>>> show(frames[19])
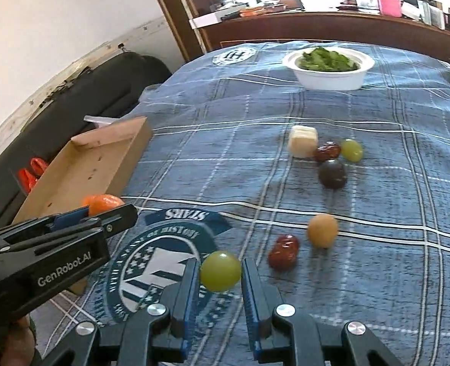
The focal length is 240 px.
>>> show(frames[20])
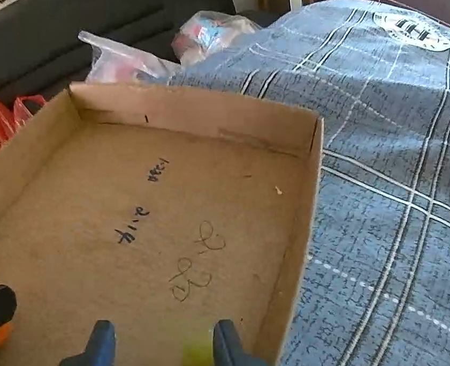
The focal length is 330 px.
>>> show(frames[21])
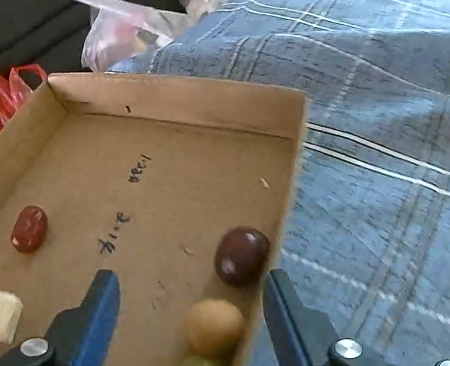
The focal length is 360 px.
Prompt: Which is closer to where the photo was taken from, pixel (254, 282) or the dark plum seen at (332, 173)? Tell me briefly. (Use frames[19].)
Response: Closer: pixel (254, 282)

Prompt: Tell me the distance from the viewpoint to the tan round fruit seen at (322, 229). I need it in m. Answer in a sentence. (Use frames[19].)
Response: It's roughly 0.159 m from the lens.

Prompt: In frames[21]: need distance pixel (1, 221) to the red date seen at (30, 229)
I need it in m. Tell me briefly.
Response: 0.047 m or so.

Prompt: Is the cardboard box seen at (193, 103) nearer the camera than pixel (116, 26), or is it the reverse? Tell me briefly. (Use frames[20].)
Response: Closer: the cardboard box seen at (193, 103)

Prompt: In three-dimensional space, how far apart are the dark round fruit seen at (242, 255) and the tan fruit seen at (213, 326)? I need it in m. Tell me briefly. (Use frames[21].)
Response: About 0.035 m, straight-line.

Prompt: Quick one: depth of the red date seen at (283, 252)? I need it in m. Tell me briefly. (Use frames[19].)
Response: Roughly 0.159 m from the viewpoint.

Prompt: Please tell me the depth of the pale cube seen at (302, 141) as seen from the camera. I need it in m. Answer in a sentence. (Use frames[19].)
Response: It's roughly 0.232 m from the lens.

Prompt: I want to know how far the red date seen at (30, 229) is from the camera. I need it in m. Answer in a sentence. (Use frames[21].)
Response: The camera is 0.193 m from the red date seen at (30, 229).

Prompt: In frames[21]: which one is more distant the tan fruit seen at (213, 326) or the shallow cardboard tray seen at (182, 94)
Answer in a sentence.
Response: My answer is the shallow cardboard tray.

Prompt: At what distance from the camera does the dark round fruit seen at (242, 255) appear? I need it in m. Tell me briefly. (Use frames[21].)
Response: 0.161 m from the camera.

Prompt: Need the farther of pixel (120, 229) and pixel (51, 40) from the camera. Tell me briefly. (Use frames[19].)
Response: Pixel (51, 40), I'd say.

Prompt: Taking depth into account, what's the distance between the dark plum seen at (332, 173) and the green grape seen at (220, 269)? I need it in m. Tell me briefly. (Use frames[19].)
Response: About 0.140 m apart.

